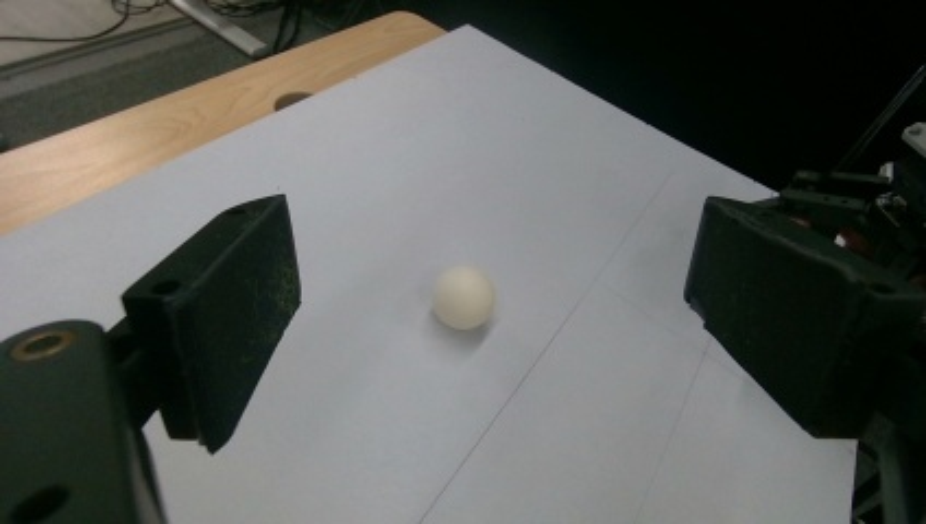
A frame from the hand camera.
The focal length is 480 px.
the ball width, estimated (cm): 3.9
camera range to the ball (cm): 28.5
